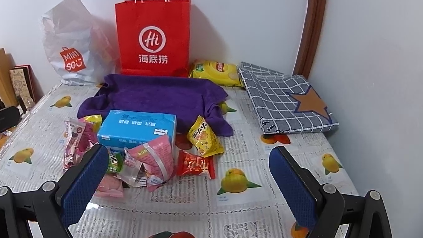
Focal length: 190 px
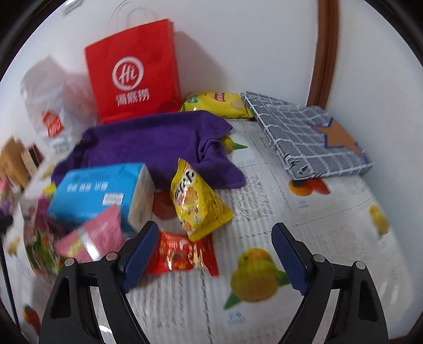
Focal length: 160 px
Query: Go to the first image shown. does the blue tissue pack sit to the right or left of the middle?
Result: left
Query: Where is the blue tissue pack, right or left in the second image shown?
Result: left
